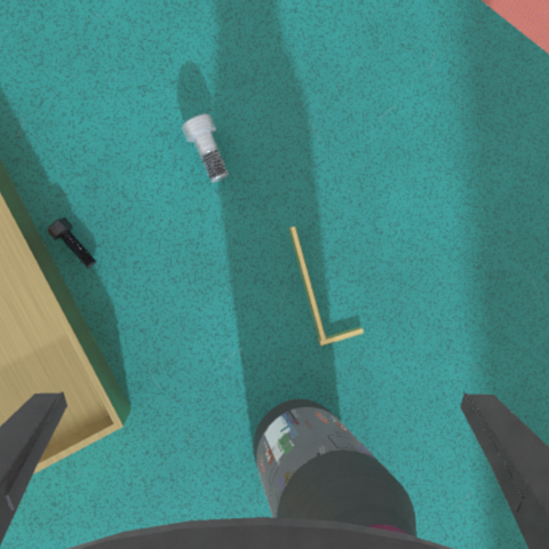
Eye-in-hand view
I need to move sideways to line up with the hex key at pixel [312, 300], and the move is 26 millimetres to the right.
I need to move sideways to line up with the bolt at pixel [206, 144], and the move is 27 millimetres to the left.
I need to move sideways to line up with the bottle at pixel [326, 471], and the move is 22 millimetres to the right.
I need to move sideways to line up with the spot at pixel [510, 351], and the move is 139 millimetres to the right.
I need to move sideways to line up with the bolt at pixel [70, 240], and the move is 91 millimetres to the left.
